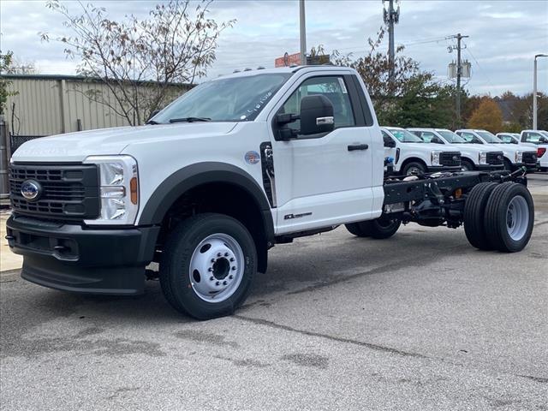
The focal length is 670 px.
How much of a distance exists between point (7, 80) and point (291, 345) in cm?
1678

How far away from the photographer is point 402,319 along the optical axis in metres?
5.69

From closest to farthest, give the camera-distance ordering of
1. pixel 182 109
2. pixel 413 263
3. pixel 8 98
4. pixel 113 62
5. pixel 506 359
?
pixel 506 359 → pixel 182 109 → pixel 413 263 → pixel 113 62 → pixel 8 98

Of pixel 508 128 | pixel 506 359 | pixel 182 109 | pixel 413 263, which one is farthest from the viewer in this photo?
pixel 508 128

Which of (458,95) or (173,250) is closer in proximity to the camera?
(173,250)

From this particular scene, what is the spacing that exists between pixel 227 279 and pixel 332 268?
8.29 feet

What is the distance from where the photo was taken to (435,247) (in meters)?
9.49

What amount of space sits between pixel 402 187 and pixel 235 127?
2.69 meters

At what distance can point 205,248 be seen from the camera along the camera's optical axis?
5812mm

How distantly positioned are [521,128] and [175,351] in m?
63.6

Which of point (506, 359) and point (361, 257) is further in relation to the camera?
point (361, 257)

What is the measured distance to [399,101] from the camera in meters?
31.0

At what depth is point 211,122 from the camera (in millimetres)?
6121

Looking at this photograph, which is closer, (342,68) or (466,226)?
(342,68)

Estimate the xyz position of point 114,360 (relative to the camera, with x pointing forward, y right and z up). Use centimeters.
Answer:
(489, -117, -113)

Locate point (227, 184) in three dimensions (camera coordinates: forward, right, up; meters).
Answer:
(5.83, -0.41, 0.18)

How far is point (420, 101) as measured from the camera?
1237 inches

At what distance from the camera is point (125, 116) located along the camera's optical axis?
63.9 ft

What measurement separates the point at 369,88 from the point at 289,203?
25137mm

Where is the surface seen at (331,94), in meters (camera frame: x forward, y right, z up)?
(6.98, 0.60, 1.16)

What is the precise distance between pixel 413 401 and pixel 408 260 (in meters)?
4.65

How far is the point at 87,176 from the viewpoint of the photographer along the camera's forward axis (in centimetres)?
523

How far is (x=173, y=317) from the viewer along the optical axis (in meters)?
6.00
